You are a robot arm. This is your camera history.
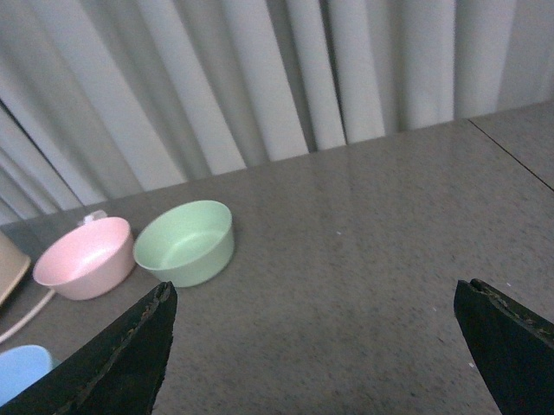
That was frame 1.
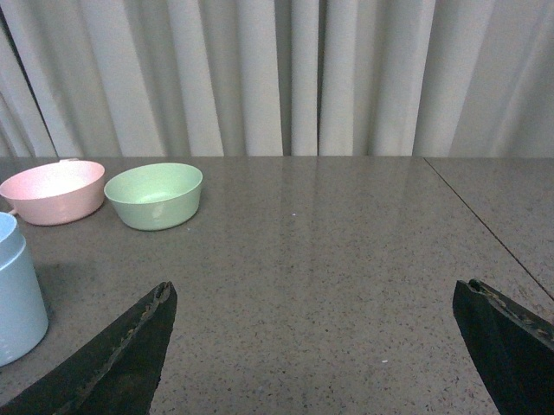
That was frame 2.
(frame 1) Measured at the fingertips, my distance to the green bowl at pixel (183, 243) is 39.2 centimetres.
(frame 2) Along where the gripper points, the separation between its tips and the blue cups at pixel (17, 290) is 10.8 centimetres.
